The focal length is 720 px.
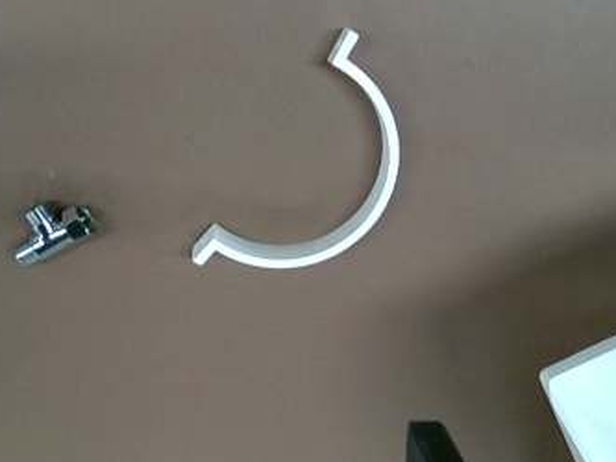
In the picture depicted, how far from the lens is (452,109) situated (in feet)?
1.666

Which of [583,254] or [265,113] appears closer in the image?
[265,113]

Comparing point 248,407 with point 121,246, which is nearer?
point 121,246

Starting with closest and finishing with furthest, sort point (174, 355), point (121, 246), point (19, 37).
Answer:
point (19, 37), point (121, 246), point (174, 355)

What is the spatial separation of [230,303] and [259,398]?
84 mm

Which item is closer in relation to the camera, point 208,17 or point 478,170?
point 208,17

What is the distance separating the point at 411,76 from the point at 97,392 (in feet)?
1.098

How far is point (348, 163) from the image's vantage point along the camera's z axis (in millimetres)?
513

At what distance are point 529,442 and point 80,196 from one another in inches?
16.05

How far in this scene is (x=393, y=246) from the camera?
1.768 feet

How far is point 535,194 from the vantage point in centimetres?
53.7

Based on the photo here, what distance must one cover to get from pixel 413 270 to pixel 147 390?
0.734 feet

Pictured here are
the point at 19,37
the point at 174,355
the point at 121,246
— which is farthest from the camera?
the point at 174,355

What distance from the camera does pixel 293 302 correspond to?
54.6 cm

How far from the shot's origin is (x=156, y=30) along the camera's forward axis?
465 mm

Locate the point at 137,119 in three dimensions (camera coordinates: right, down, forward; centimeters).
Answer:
(-11.8, -7.8, 48.4)

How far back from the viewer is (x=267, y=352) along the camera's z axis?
1.829ft

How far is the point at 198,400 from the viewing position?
0.565m

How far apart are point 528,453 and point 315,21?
39.1 cm

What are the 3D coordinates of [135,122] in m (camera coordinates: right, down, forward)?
(-0.120, -0.075, 0.485)

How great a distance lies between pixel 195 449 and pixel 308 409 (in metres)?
0.096

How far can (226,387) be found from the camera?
1.850 feet

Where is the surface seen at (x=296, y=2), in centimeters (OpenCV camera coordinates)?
(-0.8, -15.3, 47.0)
